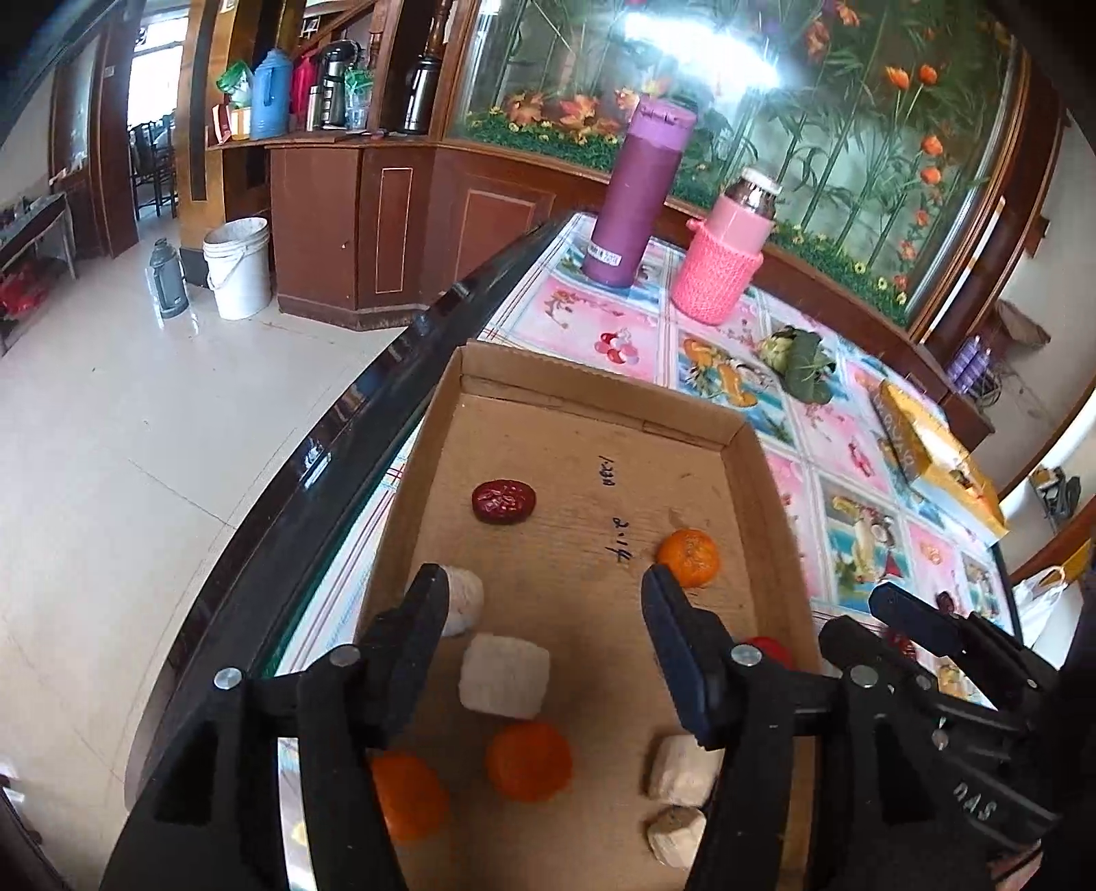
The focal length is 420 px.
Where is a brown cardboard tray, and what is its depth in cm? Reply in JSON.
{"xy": [546, 422], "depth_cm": 26.7}
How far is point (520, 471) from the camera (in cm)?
23.7
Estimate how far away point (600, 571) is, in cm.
20.7
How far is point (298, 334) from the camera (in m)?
1.363
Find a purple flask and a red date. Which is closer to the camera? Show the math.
Purple flask: at (659, 128), depth ~ 29.9 cm
Red date: at (500, 499), depth ~ 20.2 cm
Depths: 20.2 < 29.9
Closer: red date
